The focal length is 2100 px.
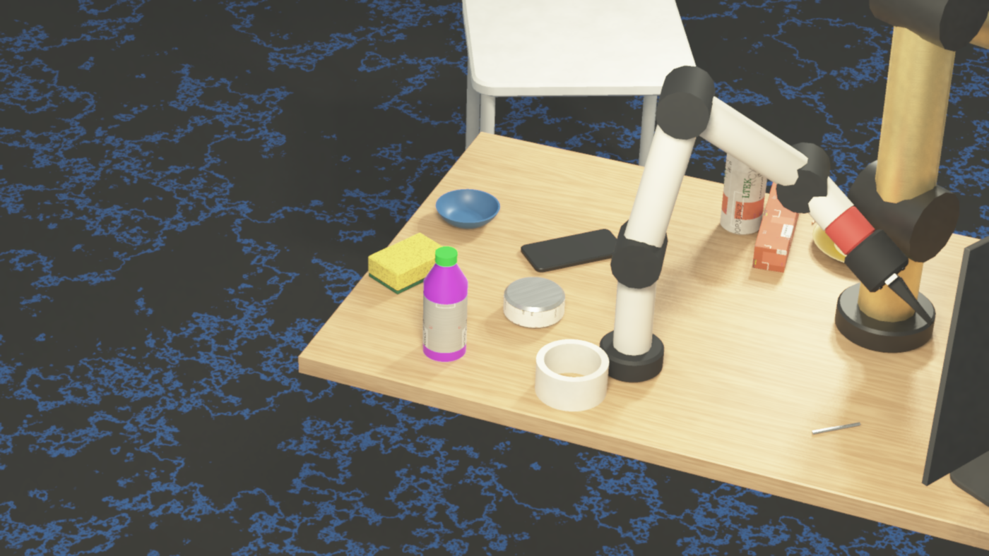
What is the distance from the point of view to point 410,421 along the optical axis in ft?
12.670

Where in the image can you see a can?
[534,303]

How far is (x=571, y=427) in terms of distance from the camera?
8.891ft

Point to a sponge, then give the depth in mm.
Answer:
(403, 263), 2952 mm

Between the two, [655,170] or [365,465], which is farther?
[365,465]

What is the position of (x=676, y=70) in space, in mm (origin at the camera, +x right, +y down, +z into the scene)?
(226, -257, 2600)

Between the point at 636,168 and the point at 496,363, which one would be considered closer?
the point at 496,363

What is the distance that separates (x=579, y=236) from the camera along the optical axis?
3076 millimetres

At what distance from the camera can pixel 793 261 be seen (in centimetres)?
305.0

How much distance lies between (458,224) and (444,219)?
0.023m

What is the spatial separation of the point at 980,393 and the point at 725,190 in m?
0.746

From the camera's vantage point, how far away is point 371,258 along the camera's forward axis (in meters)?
2.962

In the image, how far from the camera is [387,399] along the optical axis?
3.916 metres

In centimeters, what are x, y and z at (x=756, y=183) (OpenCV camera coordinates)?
(38.2, -13.8, 305.2)

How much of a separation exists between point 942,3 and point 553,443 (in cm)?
148.0

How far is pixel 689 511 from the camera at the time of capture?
3668 millimetres

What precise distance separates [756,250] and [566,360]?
0.388m

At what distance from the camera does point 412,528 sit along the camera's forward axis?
3.610 meters

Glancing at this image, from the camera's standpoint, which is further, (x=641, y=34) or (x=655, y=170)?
(x=641, y=34)
